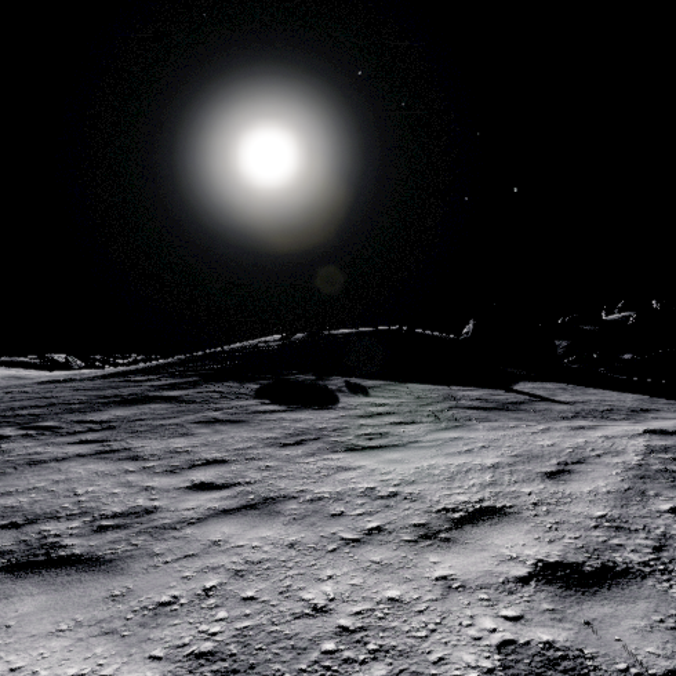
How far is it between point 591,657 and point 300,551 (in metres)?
1.98

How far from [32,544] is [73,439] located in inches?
194

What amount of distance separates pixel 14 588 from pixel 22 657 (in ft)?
3.52

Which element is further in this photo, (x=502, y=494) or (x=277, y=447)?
(x=277, y=447)

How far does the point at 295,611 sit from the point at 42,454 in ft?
22.3

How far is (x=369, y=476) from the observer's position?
203 inches

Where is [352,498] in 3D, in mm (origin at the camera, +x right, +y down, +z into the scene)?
(146, 1591, 4456)

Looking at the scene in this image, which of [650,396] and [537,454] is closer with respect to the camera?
[537,454]

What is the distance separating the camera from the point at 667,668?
6.45ft

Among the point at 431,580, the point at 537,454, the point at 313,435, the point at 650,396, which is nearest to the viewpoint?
the point at 431,580

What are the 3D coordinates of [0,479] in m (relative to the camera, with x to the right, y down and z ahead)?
(-4.61, 1.94, 6.23)

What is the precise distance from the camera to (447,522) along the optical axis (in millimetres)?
3628

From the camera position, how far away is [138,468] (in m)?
6.42

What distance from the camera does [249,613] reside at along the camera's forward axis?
2.67 m

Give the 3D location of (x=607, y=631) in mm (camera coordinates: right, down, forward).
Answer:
(1313, 1426, 2208)

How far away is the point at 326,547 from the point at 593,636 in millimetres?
1822

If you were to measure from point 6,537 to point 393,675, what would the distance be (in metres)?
4.11

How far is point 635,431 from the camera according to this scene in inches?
231

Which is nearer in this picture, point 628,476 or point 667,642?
point 667,642

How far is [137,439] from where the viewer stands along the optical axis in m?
8.31

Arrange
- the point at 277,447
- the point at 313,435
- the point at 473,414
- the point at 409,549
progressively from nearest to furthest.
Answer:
the point at 409,549
the point at 277,447
the point at 313,435
the point at 473,414

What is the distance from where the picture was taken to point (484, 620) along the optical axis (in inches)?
92.4

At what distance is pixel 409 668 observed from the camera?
2.07 meters
